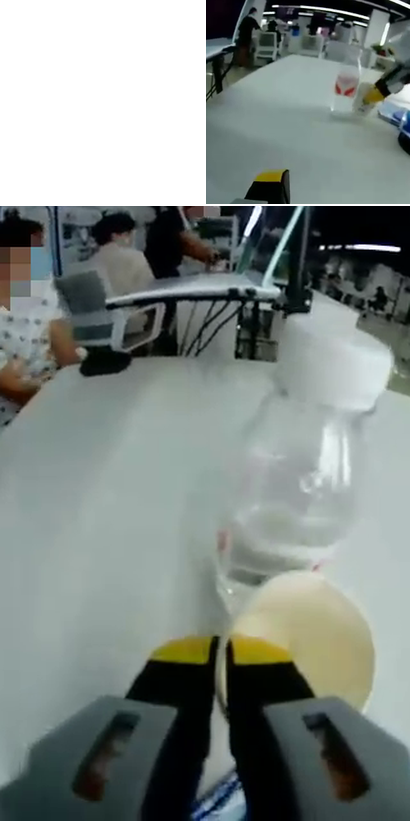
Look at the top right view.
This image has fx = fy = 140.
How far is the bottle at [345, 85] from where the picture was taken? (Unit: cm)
approximately 31.2 centimetres
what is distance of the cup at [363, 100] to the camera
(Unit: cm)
approximately 32.3 centimetres
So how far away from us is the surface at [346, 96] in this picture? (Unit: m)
approximately 0.322 metres
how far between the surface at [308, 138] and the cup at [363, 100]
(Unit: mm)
approximately 161 millimetres
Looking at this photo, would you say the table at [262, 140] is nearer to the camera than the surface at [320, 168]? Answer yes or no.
no
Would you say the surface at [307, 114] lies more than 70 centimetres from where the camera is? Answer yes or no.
no
